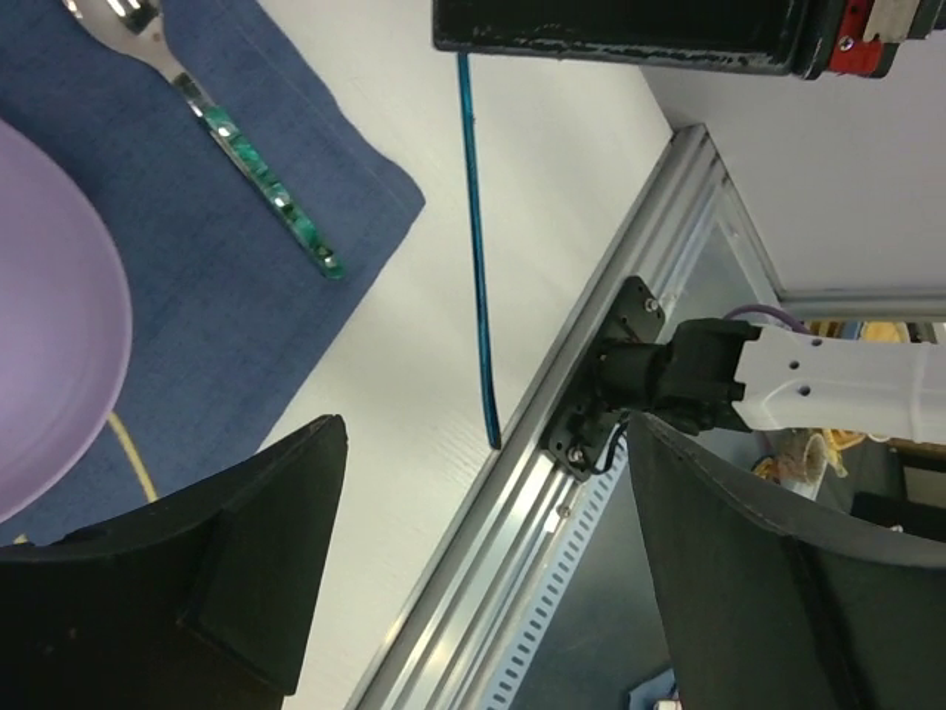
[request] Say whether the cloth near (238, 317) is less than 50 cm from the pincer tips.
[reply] yes
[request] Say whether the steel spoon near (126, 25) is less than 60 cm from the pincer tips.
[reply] yes
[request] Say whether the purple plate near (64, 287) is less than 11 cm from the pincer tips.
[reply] no
